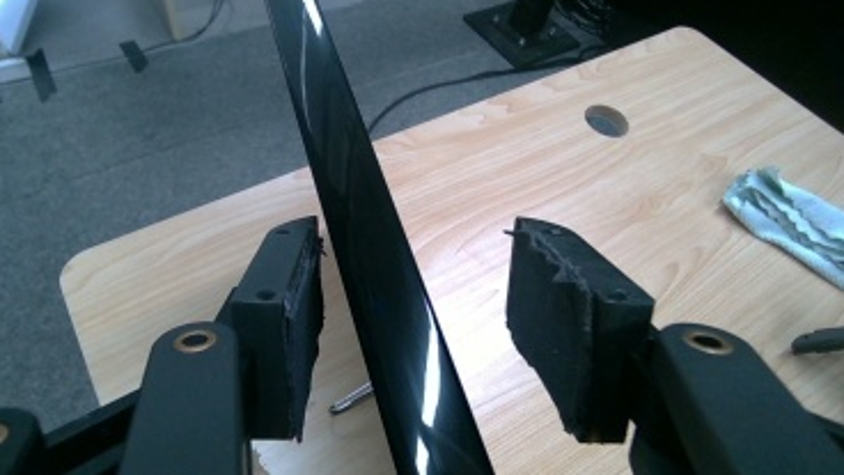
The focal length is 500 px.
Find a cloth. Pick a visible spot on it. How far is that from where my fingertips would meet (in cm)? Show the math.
Where the fingertips would meet: pixel (411, 259), depth ≈ 11.2 cm
Cloth: pixel (787, 216), depth ≈ 45.7 cm
Forward = object depth − fingertip depth = 45.7 − 11.2 = 34.5 cm
Right of the fingertips ≈ 38.0 cm
Down from the fingertips ≈ -3.3 cm
Total distance = √(forward² + right² + down²) = √(34.5² + 38.0² + (-3.3)²) = 51.4 cm
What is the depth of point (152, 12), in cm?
156.7
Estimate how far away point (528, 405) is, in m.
0.365
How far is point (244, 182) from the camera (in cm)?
125.7
